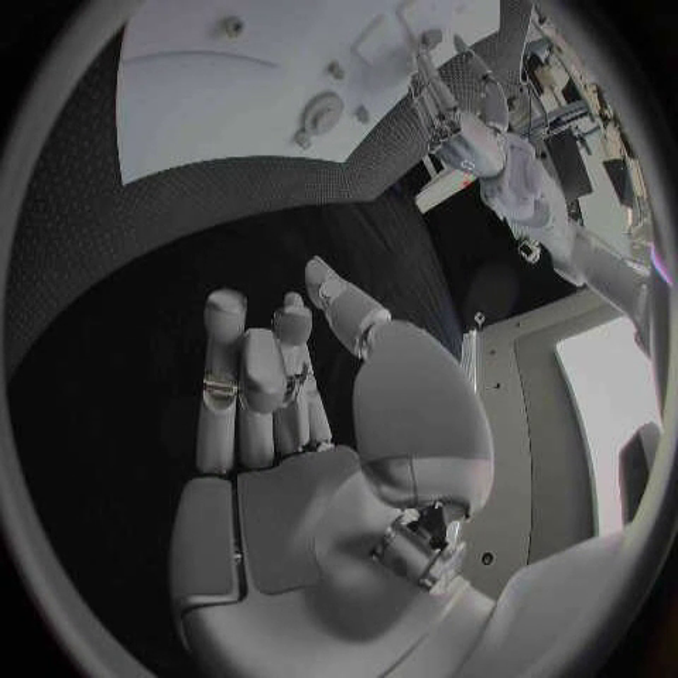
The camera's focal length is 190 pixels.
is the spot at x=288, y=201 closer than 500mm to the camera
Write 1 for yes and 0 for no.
1
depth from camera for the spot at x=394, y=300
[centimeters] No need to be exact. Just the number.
126
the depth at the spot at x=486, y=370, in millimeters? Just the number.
1761
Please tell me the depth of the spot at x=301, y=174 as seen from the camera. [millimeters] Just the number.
313
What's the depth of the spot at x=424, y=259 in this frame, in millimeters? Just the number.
1903
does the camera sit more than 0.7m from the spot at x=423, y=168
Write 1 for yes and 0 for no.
1
